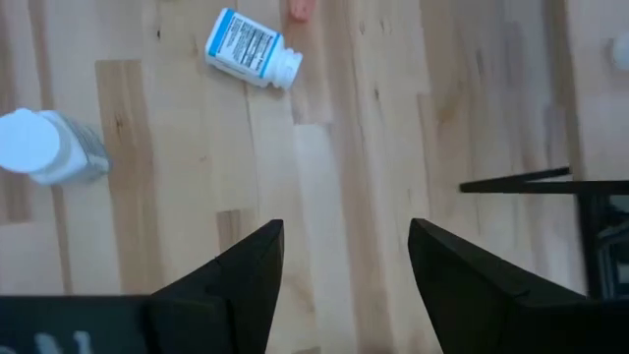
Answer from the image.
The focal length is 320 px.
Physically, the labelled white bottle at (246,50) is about 8 cm in length.
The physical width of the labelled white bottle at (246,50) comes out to 5 cm.
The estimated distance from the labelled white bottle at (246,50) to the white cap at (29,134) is 17 cm.
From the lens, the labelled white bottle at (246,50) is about 29 cm away.
